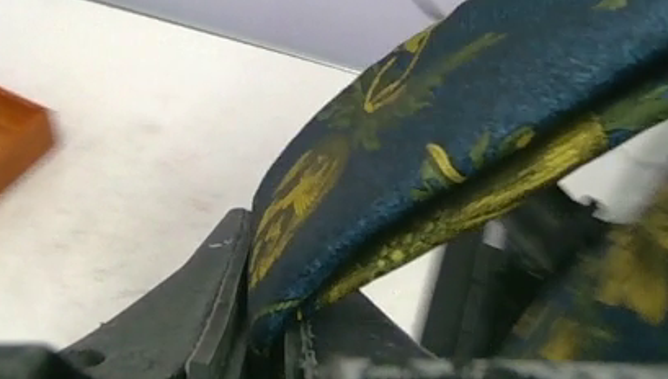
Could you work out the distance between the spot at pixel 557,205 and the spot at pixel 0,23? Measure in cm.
67.5 centimeters
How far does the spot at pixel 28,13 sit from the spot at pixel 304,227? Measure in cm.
87.1 centimeters
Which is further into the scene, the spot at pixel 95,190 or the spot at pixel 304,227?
the spot at pixel 95,190
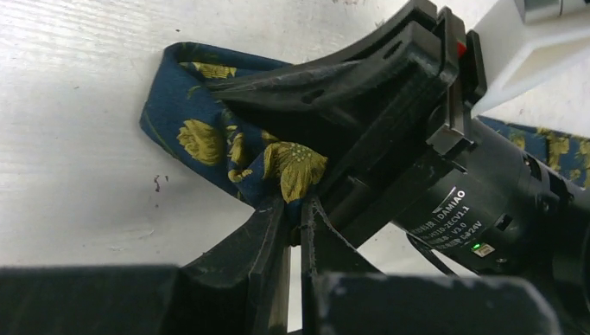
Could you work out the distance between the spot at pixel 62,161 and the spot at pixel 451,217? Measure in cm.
16.8 centimeters
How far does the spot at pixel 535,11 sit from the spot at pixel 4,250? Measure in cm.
22.0 centimeters
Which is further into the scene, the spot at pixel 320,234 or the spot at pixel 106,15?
the spot at pixel 106,15
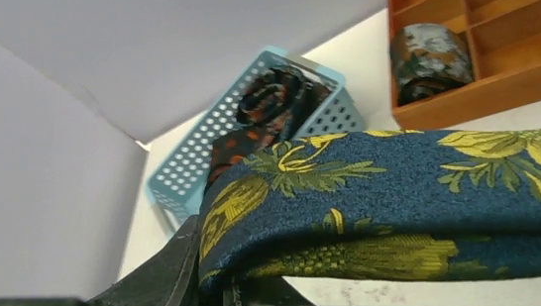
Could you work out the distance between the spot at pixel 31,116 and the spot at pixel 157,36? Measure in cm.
26.8 centimeters
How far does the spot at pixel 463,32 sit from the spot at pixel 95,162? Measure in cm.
65.8 centimeters
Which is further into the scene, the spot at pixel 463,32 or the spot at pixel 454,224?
the spot at pixel 463,32
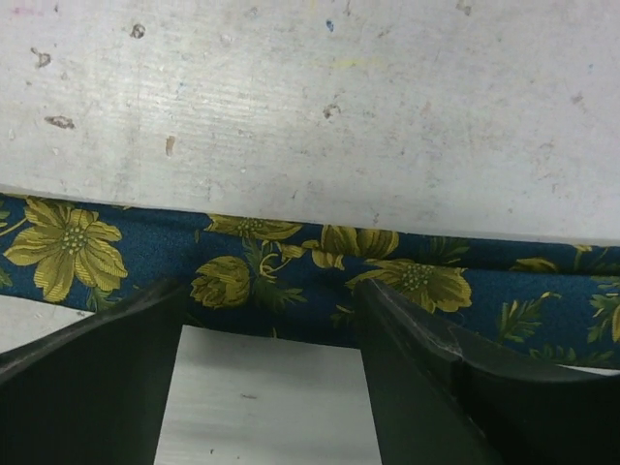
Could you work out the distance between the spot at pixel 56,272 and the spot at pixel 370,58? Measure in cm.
14.6 centimeters
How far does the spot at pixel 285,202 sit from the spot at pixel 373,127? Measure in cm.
4.4 centimeters
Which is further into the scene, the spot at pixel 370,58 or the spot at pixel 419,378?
the spot at pixel 370,58
